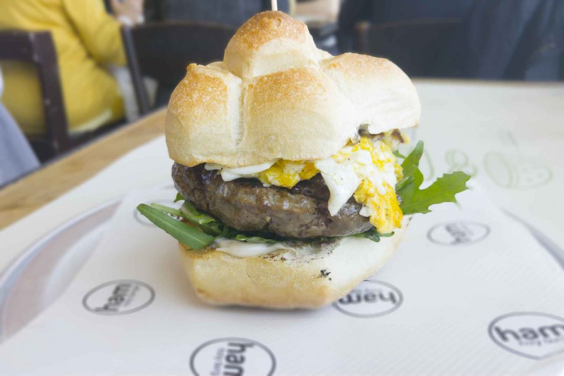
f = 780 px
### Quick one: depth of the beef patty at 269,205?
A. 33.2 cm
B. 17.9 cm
A

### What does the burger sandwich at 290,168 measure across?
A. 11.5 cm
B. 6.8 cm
A

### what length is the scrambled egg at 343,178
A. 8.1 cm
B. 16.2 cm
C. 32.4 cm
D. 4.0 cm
A

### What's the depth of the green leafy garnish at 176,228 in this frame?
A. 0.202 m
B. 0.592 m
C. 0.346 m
C

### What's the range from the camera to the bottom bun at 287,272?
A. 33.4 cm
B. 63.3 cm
A

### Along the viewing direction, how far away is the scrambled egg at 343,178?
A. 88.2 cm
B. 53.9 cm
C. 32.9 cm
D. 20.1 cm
C

